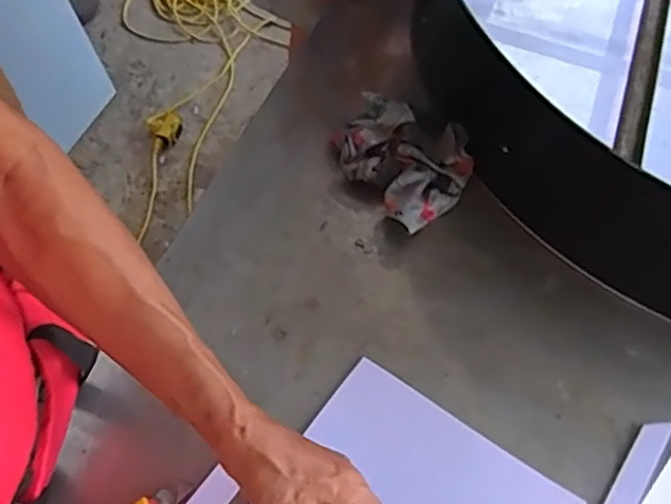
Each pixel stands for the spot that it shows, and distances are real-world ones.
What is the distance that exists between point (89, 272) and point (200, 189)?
130.6 cm

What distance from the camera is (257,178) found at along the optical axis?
751 mm

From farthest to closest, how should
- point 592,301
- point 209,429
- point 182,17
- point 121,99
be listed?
point 182,17, point 121,99, point 592,301, point 209,429

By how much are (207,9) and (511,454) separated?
1.79 meters

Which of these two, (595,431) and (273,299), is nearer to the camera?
(595,431)

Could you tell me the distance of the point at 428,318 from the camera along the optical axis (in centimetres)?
63.3

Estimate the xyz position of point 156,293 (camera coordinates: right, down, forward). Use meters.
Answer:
(-0.117, 0.027, 0.432)

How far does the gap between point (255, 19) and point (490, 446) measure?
1.67m

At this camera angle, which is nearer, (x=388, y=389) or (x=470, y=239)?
(x=388, y=389)

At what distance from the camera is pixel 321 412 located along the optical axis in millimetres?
597

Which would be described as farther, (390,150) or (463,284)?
(390,150)

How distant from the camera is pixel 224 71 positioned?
6.070 feet

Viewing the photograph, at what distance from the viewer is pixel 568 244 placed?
0.72m

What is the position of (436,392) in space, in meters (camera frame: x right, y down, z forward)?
(0.091, 0.126, 0.595)

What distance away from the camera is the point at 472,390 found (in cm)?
59.3

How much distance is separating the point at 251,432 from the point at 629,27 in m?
0.73

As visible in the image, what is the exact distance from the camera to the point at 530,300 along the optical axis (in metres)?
0.63

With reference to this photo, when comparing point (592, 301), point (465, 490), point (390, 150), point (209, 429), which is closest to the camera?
point (209, 429)

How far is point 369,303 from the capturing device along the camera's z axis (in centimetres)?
64.6

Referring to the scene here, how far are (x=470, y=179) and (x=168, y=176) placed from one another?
1.17 m

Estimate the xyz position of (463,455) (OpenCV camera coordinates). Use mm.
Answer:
(110, 175, 571)

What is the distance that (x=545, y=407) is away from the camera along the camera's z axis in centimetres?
58.4

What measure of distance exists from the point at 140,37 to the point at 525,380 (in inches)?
68.21
